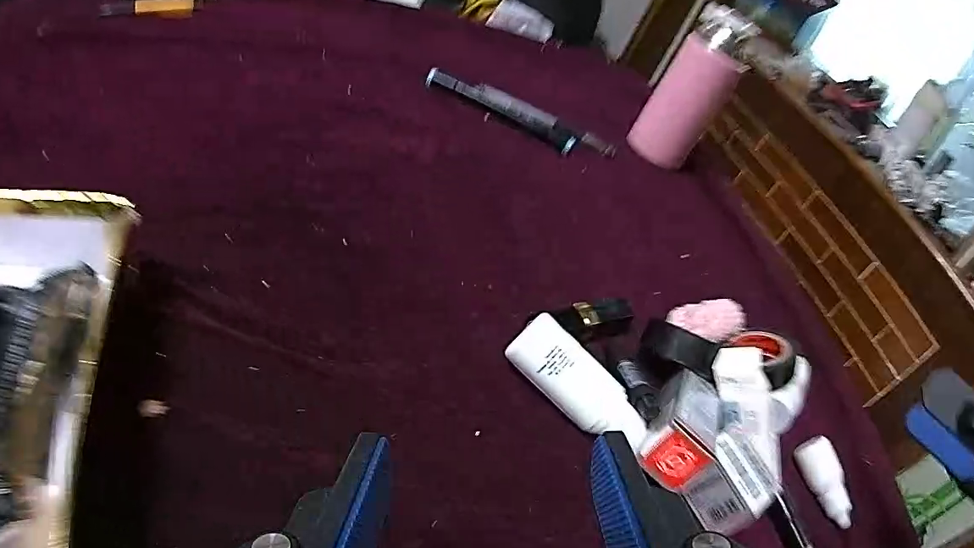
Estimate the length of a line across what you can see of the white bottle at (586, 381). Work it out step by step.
Real size ≈ 2.9 cm
Edge pixels: (561, 409), (601, 367)
Size in pixels = √((601 − 561)² + (409 − 367)²) = 58 px
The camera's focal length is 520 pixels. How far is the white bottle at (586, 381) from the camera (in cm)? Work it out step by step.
Depth = focal length × real size ÷ size in pixels = 520 × 2.9 ÷ 58 = 26.0 cm
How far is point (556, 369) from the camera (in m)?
0.247
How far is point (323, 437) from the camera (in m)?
0.208
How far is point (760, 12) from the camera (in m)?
0.962
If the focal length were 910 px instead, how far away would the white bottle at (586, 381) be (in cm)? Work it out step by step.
Depth = focal length × real size ÷ size in pixels = 910 × 2.9 ÷ 58 = 45.5 cm
